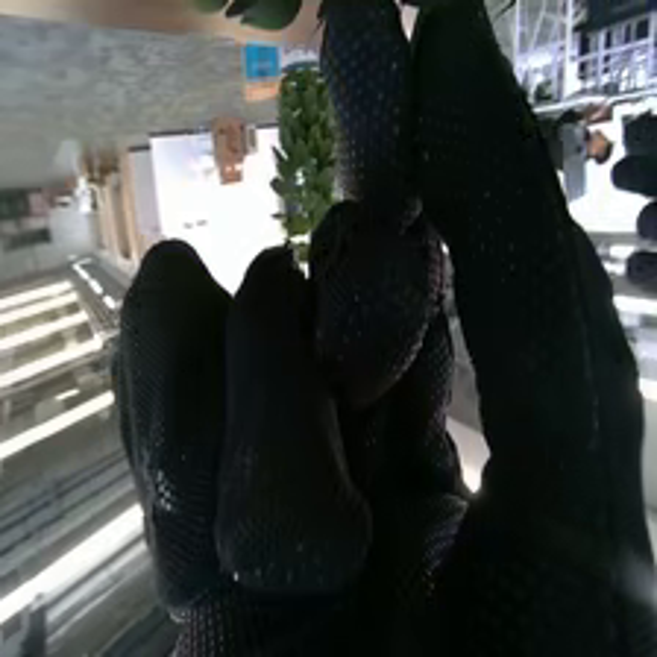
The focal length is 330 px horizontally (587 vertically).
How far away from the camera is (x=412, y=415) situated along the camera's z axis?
3.72 inches

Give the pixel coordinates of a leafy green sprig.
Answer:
[303, 153]
